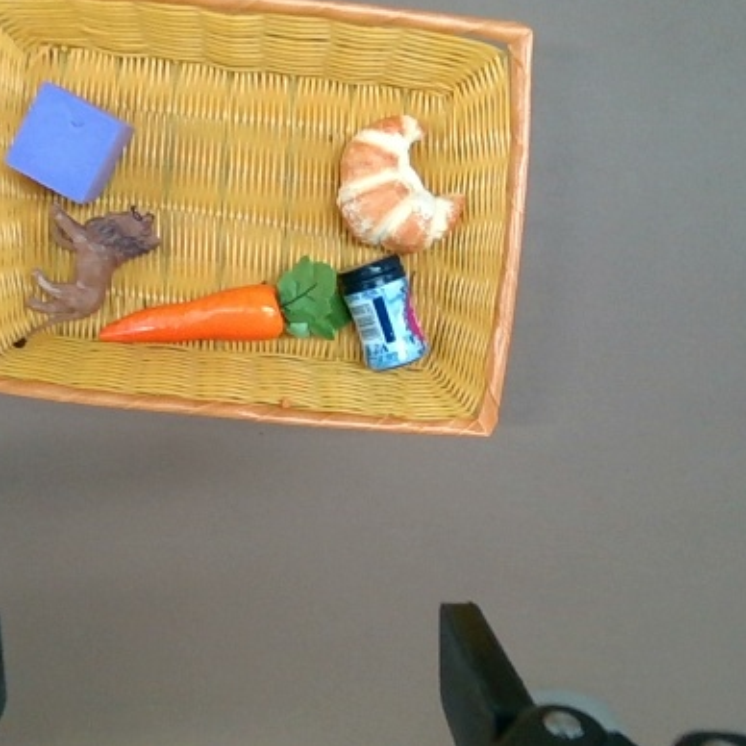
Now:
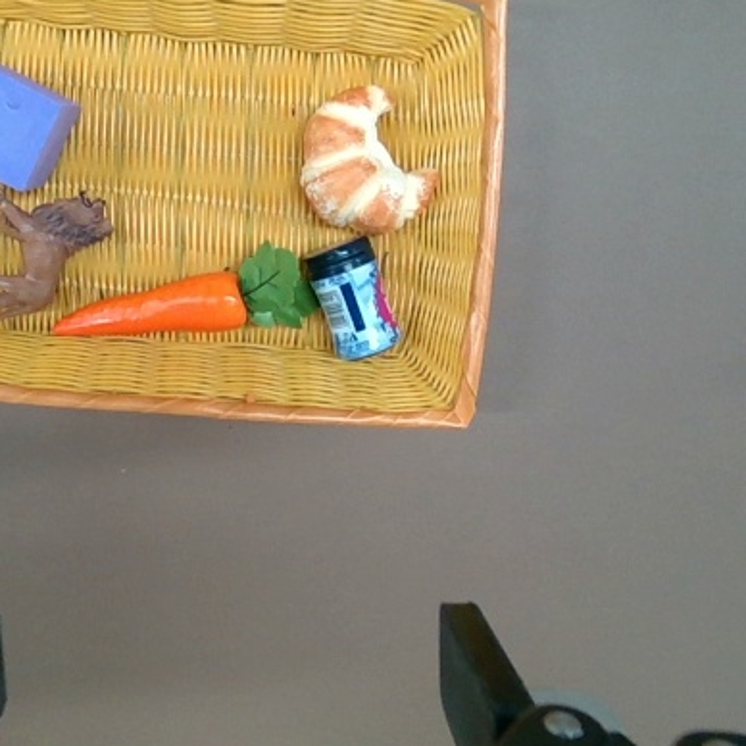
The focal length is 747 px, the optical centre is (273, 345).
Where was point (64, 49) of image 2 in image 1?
[120, 75]
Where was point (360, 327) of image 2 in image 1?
[390, 339]
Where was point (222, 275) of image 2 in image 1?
[260, 288]
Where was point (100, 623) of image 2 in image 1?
[130, 623]
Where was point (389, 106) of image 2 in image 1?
[420, 135]
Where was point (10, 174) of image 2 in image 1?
[71, 186]
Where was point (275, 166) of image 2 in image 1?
[313, 188]
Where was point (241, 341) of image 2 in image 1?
[275, 351]
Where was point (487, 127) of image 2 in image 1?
[513, 156]
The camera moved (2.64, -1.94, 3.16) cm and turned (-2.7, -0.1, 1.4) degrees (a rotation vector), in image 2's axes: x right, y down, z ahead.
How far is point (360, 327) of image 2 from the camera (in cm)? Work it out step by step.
Match in image 1: (390, 339)
Lens distortion: small
Corrected for the turn = (390, 339) rotated by (2.7, 0.1, -1.4) degrees = (391, 301)
Disparity in x = 391 - 360 = 31 px
Pixels from centre = 391 - 273 = 118 px
Depth = (focal length * move right - pixels from centre * move ahead) / disparity = (747 * 2.64 - 118 * 3.16) / 31 = (1972.08 - 372.88) / 31 = 1599.2 / 31 = 51.6 cm
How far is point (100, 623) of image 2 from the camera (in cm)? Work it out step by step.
Match in image 1: (130, 623)
Lens distortion: small
Corrected for the turn = (130, 623) rotated by (2.7, 0.1, -1.4) degrees = (140, 587)
Disparity in x = 140 - 100 = 40 px
Pixels from centre = 140 - 273 = -133 px
Depth = (focal length * move right - pixels from centre * move ahead) / disparity = (747 * 2.64 - (-133) * 3.16) / 40 = (1972.08 - (-420.28)) / 40 = 2392.36 / 40 = 59.8 cm
